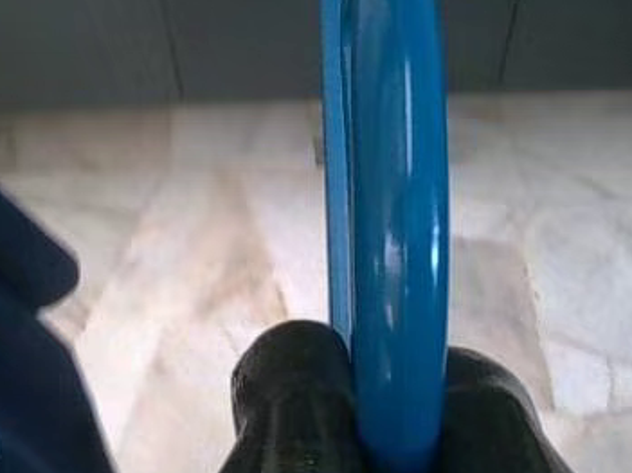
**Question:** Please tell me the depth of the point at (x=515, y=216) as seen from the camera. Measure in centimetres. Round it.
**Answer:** 109 centimeters

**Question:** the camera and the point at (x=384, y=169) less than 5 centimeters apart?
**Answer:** No

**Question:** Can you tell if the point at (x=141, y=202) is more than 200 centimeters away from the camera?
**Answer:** No

